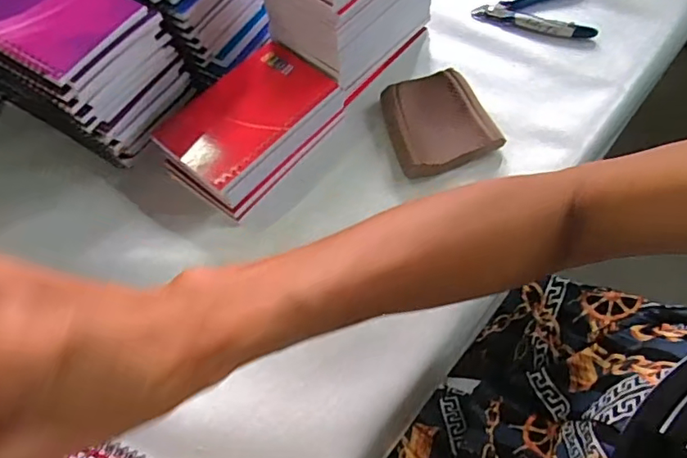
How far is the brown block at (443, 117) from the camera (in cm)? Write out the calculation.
Edge pixels: (395, 157), (495, 123)
Actual size ≈ 9.0 cm
Size in the image = √((495 - 395)² + (157 - 123)²) = 106 px
Focal length ≈ 550 px
Depth = focal length × actual size / size in the image = 550 × 9.0 / 106 = 46.7 cm
